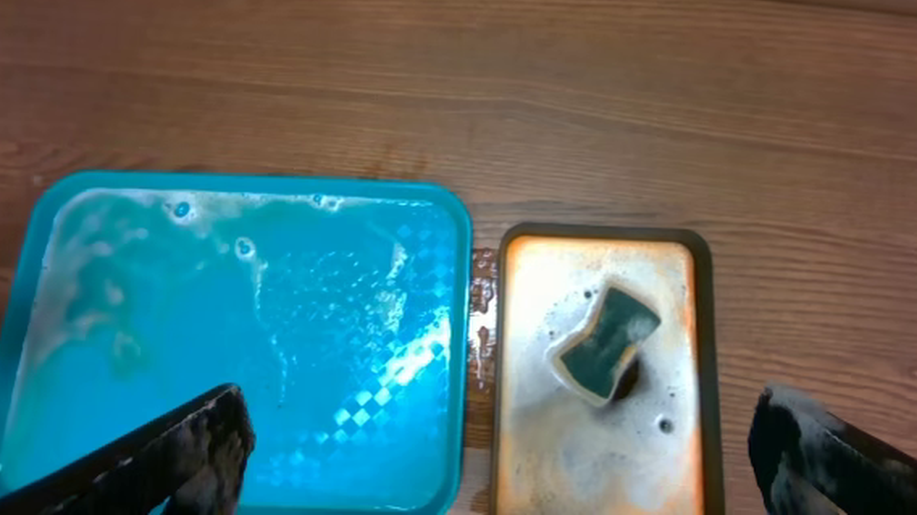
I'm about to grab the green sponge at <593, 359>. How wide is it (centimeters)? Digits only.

4.9

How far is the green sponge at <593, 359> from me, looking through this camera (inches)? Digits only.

17.4

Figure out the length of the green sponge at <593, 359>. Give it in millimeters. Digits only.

92

